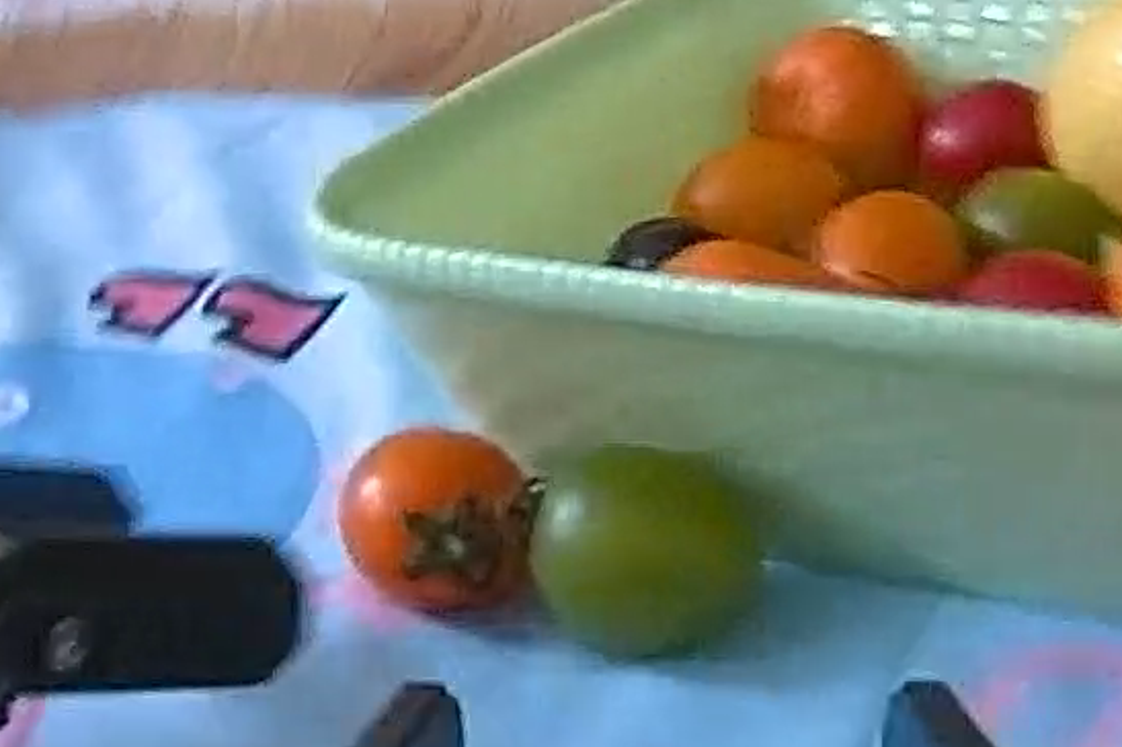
In the horizontal range covered by the orange tomato at 437,520 and the green tomato at 647,551, is the green tomato at 647,551 at the right or left end?

Right.

A vertical partition drawn in the image halfway between the orange tomato at 437,520 and the green tomato at 647,551 splits the picture in two. Which part holds the green tomato at 647,551: left or right?

Right.

